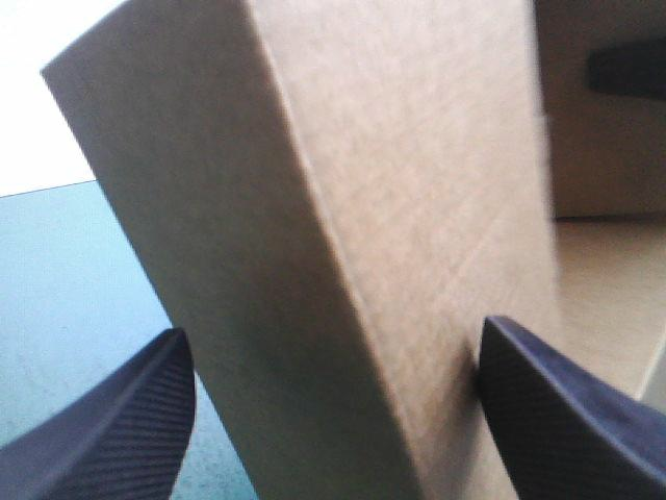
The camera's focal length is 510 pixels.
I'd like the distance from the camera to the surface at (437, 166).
Around 11.1 centimeters.
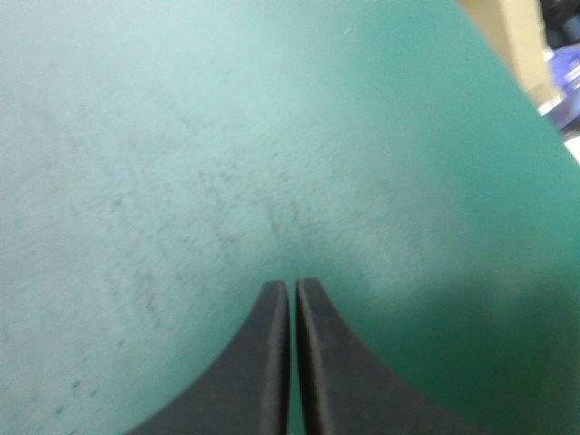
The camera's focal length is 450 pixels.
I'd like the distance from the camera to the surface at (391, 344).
Around 36.9 centimeters.
